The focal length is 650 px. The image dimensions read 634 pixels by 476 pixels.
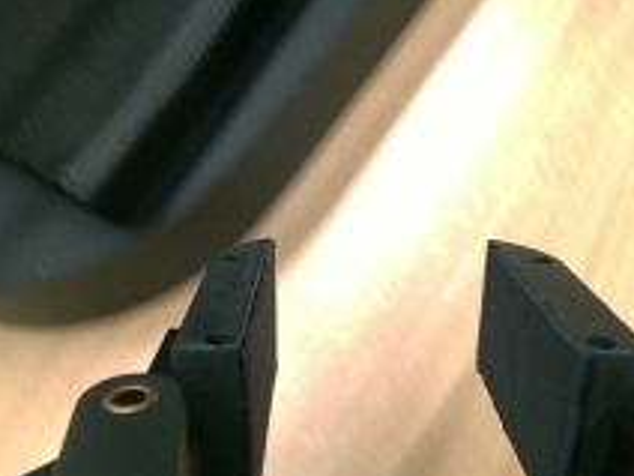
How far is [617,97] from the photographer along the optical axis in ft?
0.546

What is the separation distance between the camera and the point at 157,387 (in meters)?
0.071

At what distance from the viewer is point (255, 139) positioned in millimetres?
152

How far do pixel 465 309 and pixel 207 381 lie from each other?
9.2 cm

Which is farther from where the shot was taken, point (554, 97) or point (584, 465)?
point (554, 97)

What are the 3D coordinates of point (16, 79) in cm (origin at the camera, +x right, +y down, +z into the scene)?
(-8.6, -4.5, 18.6)

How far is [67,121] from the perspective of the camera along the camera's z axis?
0.574ft

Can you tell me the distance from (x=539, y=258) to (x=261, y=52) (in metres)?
0.126

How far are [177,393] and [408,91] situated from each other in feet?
0.432

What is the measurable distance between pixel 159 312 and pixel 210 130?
0.178ft

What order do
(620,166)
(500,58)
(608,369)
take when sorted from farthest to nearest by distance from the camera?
(500,58)
(620,166)
(608,369)

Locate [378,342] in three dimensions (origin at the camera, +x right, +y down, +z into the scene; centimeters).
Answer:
(1.5, 2.5, 15.4)

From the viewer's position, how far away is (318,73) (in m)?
0.159

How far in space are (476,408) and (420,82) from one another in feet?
0.296

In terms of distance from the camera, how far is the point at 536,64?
0.176 meters

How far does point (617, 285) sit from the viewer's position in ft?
0.483

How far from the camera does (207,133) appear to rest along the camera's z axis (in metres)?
0.186

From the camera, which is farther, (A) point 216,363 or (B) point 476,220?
(B) point 476,220

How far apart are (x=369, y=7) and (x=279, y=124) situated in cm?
3.8

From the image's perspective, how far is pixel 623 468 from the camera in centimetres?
7.2

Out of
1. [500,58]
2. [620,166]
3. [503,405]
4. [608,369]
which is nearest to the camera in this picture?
[608,369]

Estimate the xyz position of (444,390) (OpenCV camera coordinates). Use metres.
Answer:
(0.029, 0.035, 0.146)

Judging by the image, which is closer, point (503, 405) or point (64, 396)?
point (503, 405)
